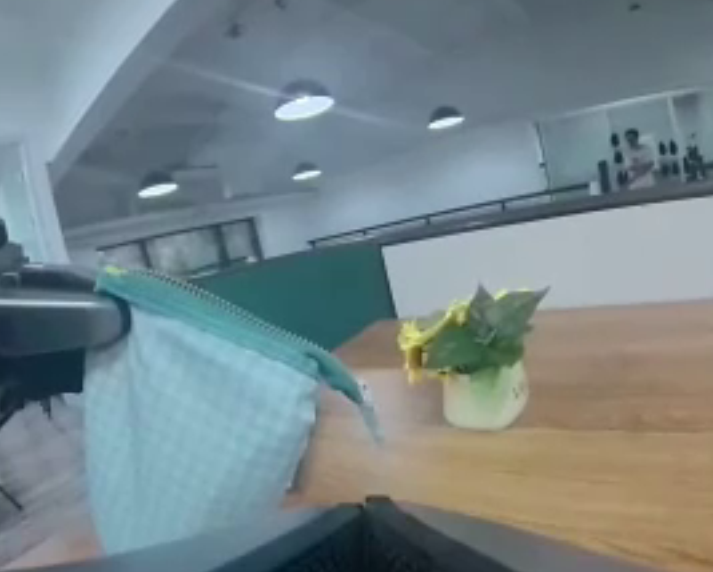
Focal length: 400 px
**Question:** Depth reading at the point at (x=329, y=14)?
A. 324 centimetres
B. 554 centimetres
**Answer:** A

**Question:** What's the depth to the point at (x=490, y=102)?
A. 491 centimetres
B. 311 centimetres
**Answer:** A

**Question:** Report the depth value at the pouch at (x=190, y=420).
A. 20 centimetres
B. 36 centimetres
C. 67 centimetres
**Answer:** A

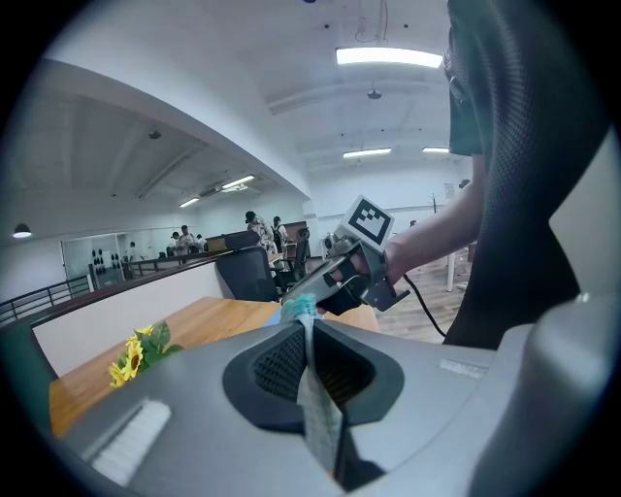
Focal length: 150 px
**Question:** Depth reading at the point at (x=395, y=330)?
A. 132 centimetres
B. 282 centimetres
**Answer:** A

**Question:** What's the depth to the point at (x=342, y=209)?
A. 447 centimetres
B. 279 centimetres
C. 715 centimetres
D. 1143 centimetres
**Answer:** A

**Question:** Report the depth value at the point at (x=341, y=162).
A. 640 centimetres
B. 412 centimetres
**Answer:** B

